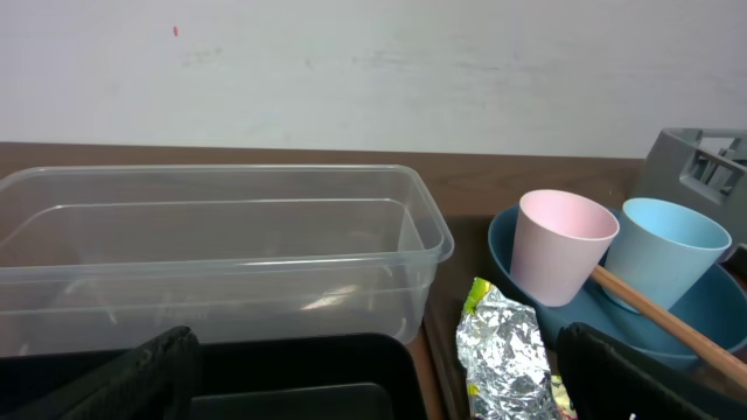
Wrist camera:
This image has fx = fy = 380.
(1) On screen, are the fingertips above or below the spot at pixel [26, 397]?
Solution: above
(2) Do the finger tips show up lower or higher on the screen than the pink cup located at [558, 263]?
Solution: lower
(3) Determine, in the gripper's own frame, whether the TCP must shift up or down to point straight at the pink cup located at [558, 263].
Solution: down
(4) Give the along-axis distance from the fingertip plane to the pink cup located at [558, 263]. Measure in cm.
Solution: ~17.5 cm
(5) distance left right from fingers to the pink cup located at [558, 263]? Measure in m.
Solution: right: 0.142 m
